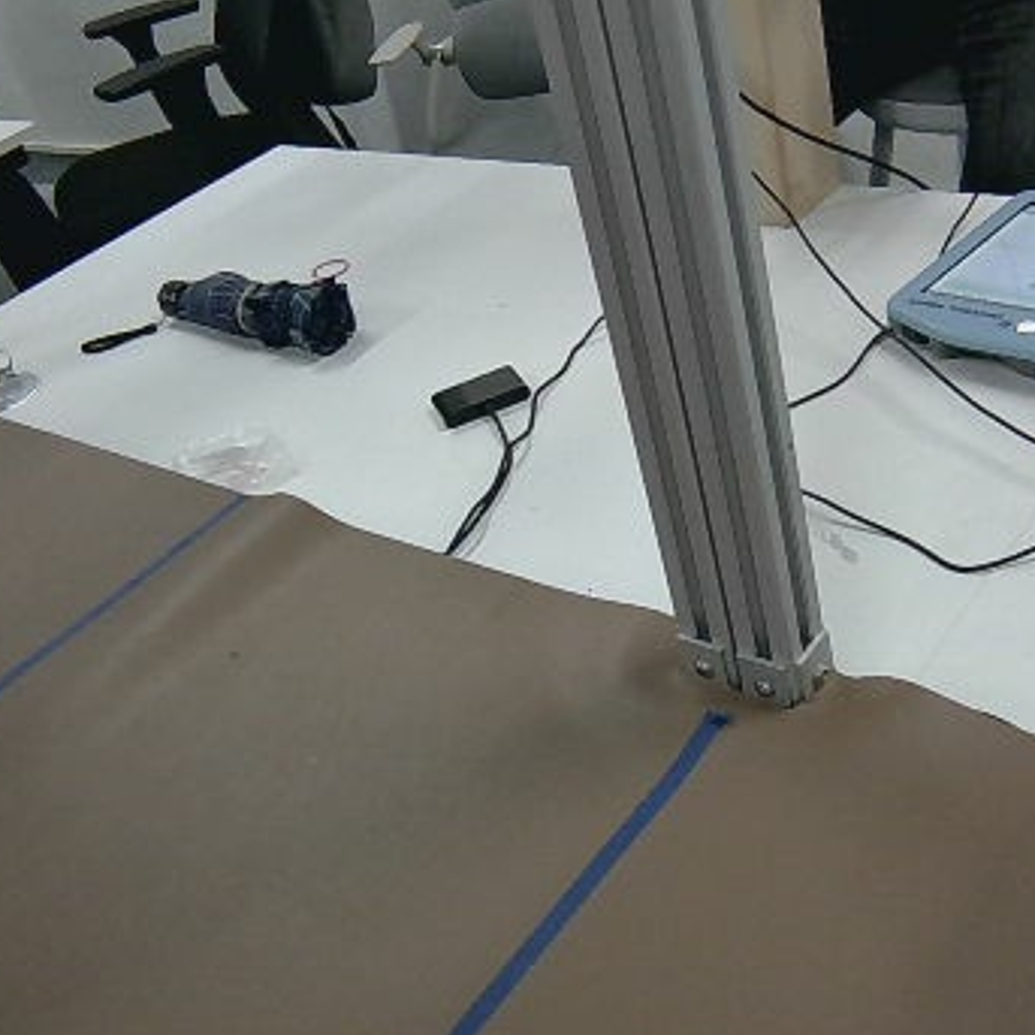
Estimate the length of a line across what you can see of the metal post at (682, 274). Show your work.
Actual size ≈ 6.6 cm
Edge pixels: (598, 288), (762, 262)
Size in the image = √((762 - 598)² + (288 - 262)²) = 166 px
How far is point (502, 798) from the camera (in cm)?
63.2
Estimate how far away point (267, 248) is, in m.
1.523
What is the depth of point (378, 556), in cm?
80.8
